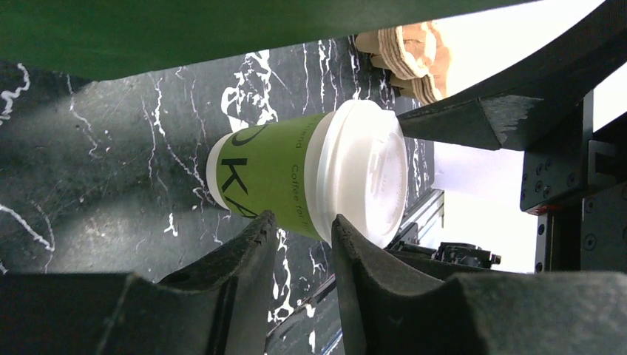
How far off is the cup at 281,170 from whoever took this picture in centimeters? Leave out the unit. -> 16.8
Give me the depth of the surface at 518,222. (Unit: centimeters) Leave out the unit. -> 66.8
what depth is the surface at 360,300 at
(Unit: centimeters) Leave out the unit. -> 7.3
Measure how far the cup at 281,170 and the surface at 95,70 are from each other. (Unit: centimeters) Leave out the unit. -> 9.7
